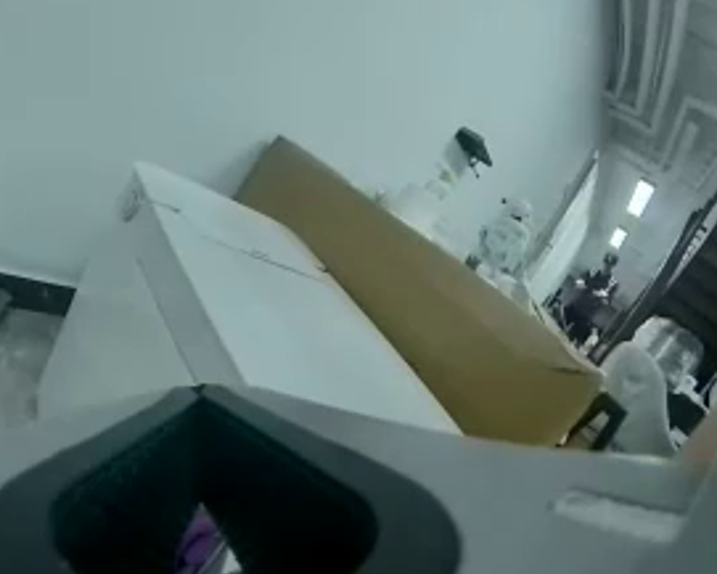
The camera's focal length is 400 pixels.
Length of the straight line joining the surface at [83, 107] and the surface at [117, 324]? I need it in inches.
Estimated: 17.3 in.
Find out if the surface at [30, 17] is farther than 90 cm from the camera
no
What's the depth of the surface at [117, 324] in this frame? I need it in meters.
0.450 m.
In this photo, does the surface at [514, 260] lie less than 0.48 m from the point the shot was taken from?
no
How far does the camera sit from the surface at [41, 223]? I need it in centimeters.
The depth is 63.5 cm.
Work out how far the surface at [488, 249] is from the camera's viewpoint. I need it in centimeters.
Maybe 100.7 cm.
